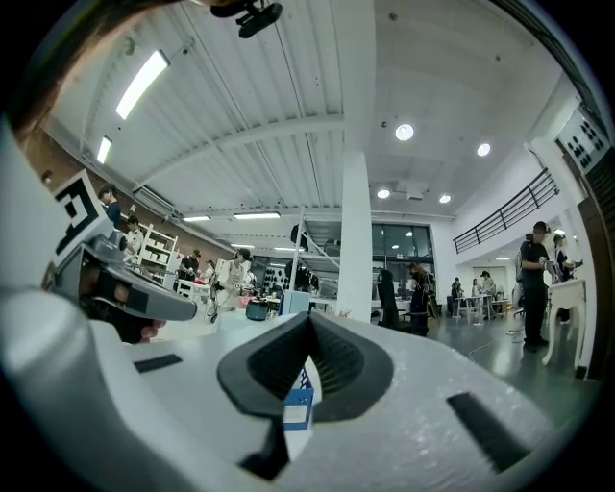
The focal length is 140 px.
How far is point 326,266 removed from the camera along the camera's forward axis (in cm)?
185.5

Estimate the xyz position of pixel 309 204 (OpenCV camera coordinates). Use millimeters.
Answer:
(9, -845, 3190)

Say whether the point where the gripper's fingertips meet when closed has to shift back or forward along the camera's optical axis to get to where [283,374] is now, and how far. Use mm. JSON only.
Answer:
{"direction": "back", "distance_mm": 35}

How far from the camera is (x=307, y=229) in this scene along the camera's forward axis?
1.873m

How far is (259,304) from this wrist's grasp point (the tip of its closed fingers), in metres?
1.769

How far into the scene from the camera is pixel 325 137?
1.650 m

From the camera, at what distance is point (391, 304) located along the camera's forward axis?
1536mm

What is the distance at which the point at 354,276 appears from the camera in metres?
1.074

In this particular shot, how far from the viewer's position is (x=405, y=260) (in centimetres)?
581.6

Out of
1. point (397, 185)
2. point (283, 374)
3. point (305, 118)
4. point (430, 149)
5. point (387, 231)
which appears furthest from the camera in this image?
point (387, 231)

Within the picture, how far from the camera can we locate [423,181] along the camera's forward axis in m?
4.887

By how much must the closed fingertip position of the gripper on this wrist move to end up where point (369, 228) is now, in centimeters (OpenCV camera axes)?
(51.5, -16.8, 106.7)

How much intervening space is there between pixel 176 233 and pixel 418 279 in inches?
281.37

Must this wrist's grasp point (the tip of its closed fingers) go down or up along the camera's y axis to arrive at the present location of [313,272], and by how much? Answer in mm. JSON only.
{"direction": "down", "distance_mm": 483}

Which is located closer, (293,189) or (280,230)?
(293,189)

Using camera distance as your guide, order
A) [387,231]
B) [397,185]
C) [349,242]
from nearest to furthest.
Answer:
[349,242], [397,185], [387,231]

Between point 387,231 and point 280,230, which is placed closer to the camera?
point 280,230

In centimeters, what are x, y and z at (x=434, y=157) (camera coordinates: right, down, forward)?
(446.7, -302.2, 375.5)

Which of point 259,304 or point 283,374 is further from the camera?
point 259,304

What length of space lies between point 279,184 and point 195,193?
7.952 ft

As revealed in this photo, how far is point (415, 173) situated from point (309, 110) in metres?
5.516

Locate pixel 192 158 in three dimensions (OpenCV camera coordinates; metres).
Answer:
(-1.908, -1.368, 1.788)

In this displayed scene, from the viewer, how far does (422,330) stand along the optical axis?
1.280 m

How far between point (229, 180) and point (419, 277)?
13.611 ft

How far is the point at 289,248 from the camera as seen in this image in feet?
17.207

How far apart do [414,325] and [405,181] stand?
590.0cm

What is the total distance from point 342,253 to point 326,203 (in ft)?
6.939
